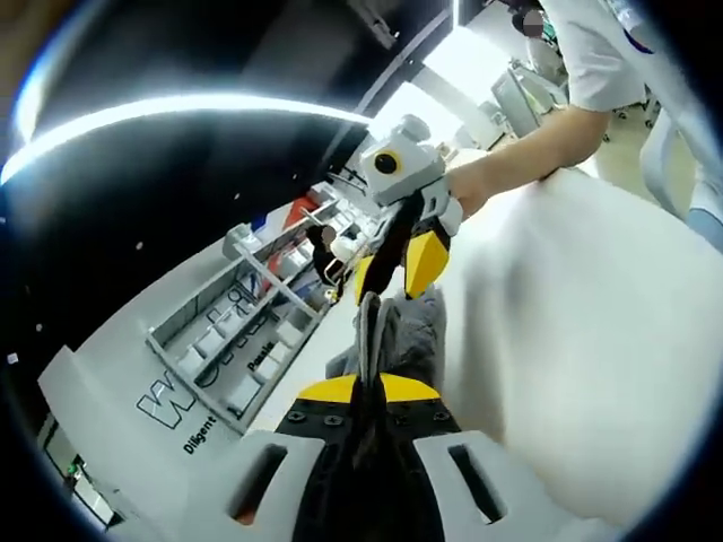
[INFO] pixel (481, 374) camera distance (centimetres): 14.9
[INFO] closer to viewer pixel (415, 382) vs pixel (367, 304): pixel (415, 382)
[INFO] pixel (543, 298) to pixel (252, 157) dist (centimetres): 355.2
